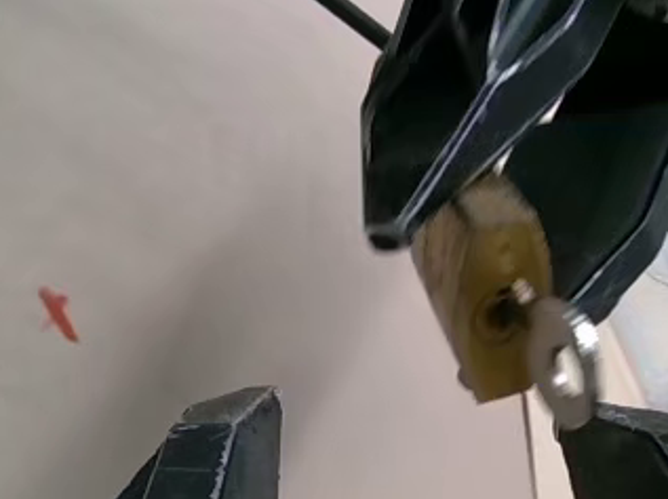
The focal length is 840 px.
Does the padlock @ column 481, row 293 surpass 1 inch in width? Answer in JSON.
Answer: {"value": false}
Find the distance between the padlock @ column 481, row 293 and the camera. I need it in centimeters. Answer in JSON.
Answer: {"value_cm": 9.0}
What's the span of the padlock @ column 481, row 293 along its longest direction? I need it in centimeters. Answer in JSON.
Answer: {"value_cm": 2.3}
